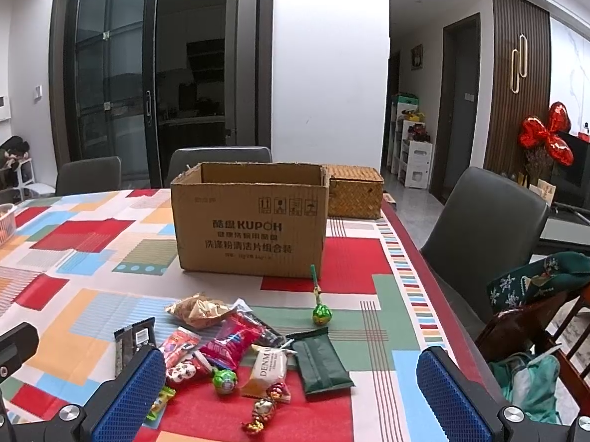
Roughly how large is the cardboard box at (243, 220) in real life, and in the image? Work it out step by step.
Physical size ≈ 22.9 cm
Edge pixels: (173, 220), (326, 220)
Size in the image = 326 - 173 = 153 px
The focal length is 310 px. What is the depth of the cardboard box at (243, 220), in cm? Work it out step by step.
Depth = focal length × physical size / size in the image = 310 × 22.9 / 153 = 46.4 cm
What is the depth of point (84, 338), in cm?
33.8
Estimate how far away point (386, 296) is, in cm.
44.4
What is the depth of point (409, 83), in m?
3.86
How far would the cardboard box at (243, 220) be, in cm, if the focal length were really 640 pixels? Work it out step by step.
Depth = focal length × physical size / size in the image = 640 × 22.9 / 153 = 95.8 cm
